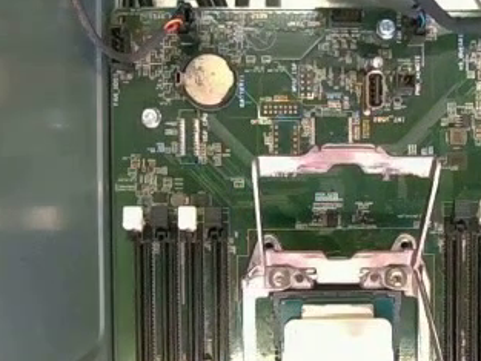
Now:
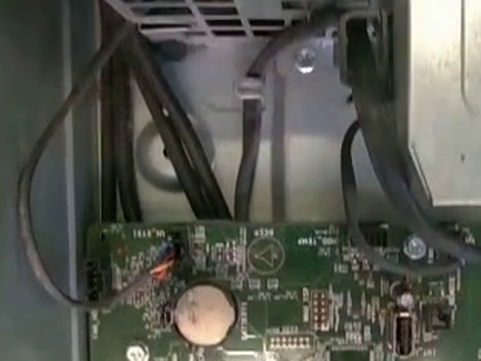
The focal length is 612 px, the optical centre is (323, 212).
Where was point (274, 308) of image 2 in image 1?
[267, 79]
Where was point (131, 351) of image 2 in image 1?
[146, 113]
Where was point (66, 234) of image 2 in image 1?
[94, 4]
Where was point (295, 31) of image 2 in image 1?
out of view
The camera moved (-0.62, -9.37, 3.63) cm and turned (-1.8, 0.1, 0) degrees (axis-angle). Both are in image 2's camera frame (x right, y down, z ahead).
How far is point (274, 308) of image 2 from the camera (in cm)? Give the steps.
In image 1: (267, 79)
Lens distortion: small
With the camera's turn undone = (267, 79) rotated by (1.8, -0.1, 0) degrees = (266, 59)
Shift in y = 59 − 308 = -249 px
Pixels from centre = 59 − 212 = -153 px
Depth = (focal length × move down − pixels from centre × move ahead) ÷ shift = (612 × (-9.37) − (-153) × 3.63) ÷ (-249) = (-5734.44 − (-555.39)) ÷ (-249) = -5179.05 ÷ (-249) = 20.8 cm
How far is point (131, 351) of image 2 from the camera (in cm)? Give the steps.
In image 1: (146, 113)
Lens distortion: small
With the camera's turn undone = (146, 113) rotated by (1.8, -0.1, 0) degrees = (144, 93)
Shift in y = 93 − 351 = -258 px
Pixels from centre = 93 − 212 = -119 px
Depth = (focal length × move down − pixels from centre × move ahead) ÷ shift = (612 × (-9.37) − (-119) × 3.63) ÷ (-258) = (-5734.44 − (-431.97)) ÷ (-258) = -5302.47 ÷ (-258) = 20.6 cm
